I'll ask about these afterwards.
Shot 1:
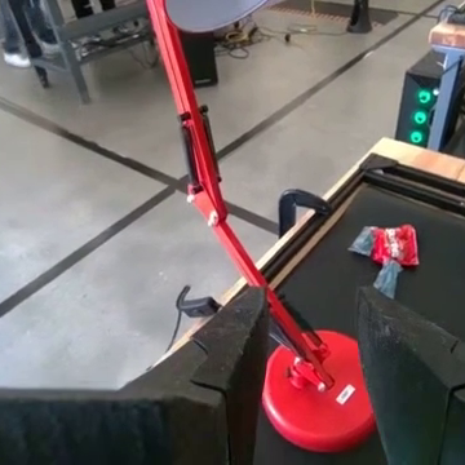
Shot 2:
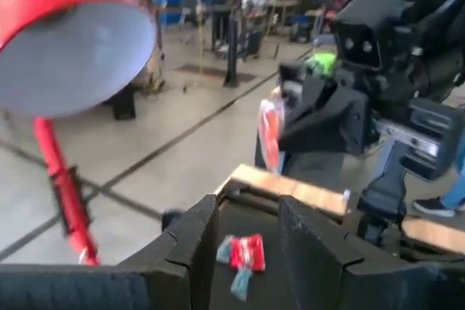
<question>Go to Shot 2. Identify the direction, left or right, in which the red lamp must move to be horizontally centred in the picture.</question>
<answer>right</answer>
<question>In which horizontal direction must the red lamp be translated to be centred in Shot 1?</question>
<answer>left</answer>
